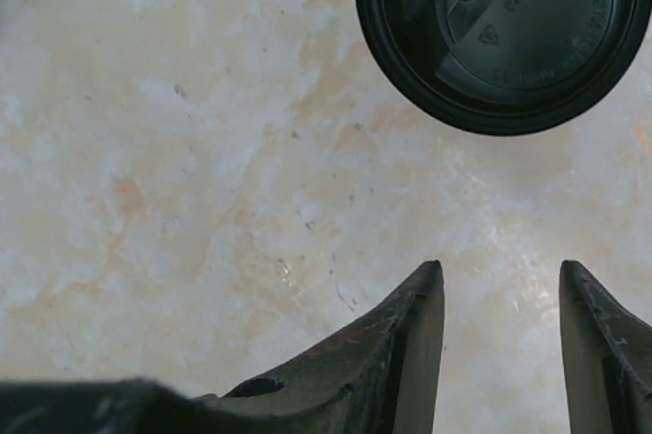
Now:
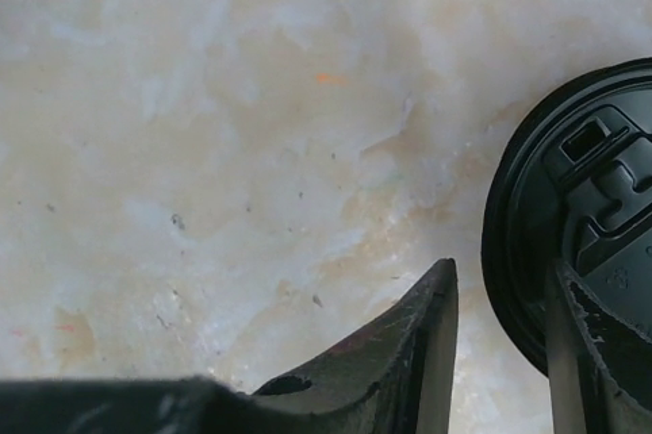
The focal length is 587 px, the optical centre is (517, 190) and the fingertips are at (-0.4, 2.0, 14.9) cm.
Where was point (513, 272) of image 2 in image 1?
[401, 52]
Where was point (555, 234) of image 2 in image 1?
[433, 14]
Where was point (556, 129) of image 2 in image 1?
out of view
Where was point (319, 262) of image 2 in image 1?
[291, 103]
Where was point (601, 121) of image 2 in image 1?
out of view
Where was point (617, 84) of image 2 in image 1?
out of view
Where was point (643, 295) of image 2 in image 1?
[513, 47]
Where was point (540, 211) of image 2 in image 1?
out of view
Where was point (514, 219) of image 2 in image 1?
[399, 9]
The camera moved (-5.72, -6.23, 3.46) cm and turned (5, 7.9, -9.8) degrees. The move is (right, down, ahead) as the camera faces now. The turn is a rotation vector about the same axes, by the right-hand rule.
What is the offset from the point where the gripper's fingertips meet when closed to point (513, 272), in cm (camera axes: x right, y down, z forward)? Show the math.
Same point in image 1: (401, 52)
Lens distortion: small
Corrected for the turn = (401, 52) rotated by (-5, -7.9, 9.8) degrees = (339, 76)
Disparity in y = 76 - 272 = -196 px
Pixels from centre = 76 - 190 = -114 px
Depth = (focal length * move down - pixels from centre * move ahead) / disparity = (587 * (-6.23) - (-114) * 3.46) / (-196) = (-3657.01 - (-394.44)) / (-196) = -3262.57 / (-196) = 16.6 cm
Right of the camera = (x - centre x) * depth / focal length = (513 - 517) * 16.6 / 587 = -0.1 cm
Down from the camera = (y - centre y) * depth / focal length = (272 - 190) * 16.6 / 587 = 2.3 cm
Offset = (right, down, depth) - fingertips = (-0.1, 2.3, 16.6) - (-0.4, 2.0, 14.9) = (0.3, 0.3, 1.7) cm
Between the fingers? maybe
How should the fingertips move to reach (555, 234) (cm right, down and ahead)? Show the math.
Same point in image 1: (433, 14)
Lens distortion: small
Corrected for the turn = (433, 14) rotated by (-5, -7.9, 9.8) degrees = (379, 46)
Disparity in y = 46 - 234 = -188 px
Pixels from centre = 46 - 190 = -144 px
Depth = (focal length * move down - pixels from centre * move ahead) / disparity = (587 * (-6.23) - (-144) * 3.46) / (-188) = (-3657.01 - (-498.24)) / (-188) = -3158.77 / (-188) = 16.8 cm
Right of the camera = (x - centre x) * depth / focal length = (555 - 517) * 16.8 / 587 = 1.1 cm
Down from the camera = (y - centre y) * depth / focal length = (234 - 190) * 16.8 / 587 = 1.3 cm
Offset = (right, down, depth) - fingertips = (1.1, 1.3, 16.8) - (-0.4, 2.0, 14.9) = (1.5, -0.7, 1.9) cm
Between the fingers? no
